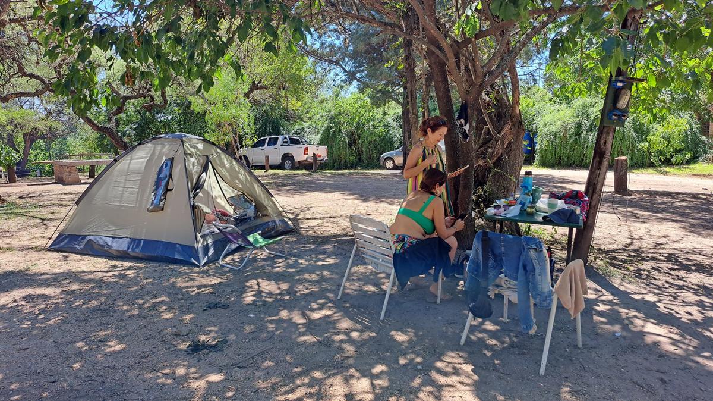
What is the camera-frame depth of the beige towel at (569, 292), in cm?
294.9
